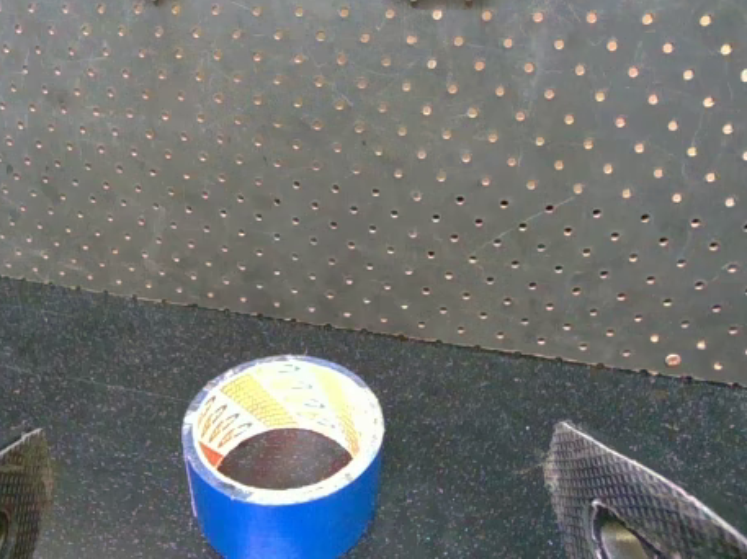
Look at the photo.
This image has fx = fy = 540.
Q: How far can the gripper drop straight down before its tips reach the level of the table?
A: The drop is 15.7cm.
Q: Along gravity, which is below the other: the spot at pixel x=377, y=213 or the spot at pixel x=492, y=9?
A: It's the spot at pixel x=377, y=213.
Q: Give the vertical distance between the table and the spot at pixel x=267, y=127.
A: It's 13.7cm up.
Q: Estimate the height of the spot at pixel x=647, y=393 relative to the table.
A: It's 0.0cm up.
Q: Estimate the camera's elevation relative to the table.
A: The camera is at 23.4cm.
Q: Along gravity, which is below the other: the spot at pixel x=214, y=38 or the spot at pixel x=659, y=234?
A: It's the spot at pixel x=659, y=234.
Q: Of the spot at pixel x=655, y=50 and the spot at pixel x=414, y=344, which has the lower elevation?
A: It's the spot at pixel x=414, y=344.
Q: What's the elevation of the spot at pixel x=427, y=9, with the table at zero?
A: Its height is 20.6cm.
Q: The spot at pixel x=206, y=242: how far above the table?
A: Its height is 5.3cm.
